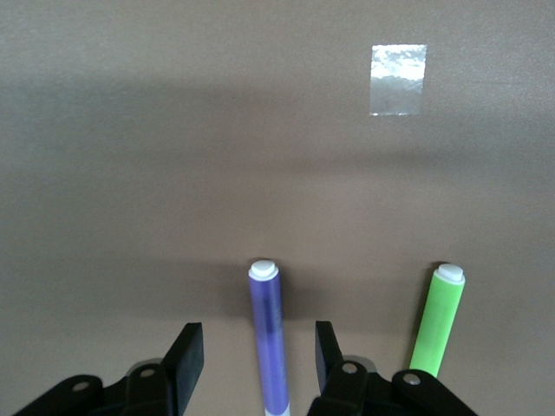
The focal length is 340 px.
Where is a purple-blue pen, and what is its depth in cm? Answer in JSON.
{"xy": [270, 338], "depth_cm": 18.7}
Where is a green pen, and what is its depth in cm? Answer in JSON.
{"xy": [437, 321], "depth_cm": 18.3}
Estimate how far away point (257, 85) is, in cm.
15.3
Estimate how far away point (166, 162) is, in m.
0.164
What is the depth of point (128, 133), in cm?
15.9
